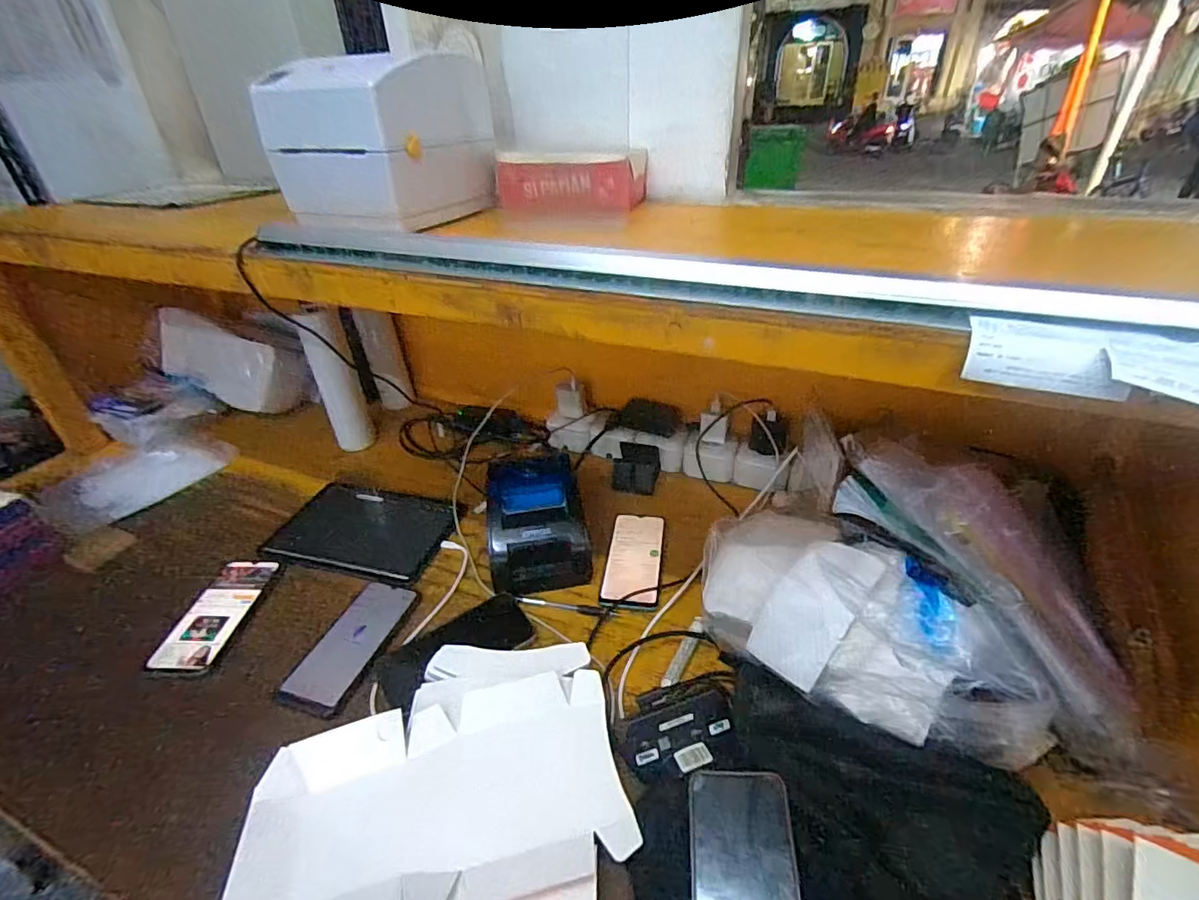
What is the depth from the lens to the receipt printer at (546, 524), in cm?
70.4
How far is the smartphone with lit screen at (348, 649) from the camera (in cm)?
61.7
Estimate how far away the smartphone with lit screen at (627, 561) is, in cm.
72.0
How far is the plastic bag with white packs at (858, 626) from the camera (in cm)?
50.0
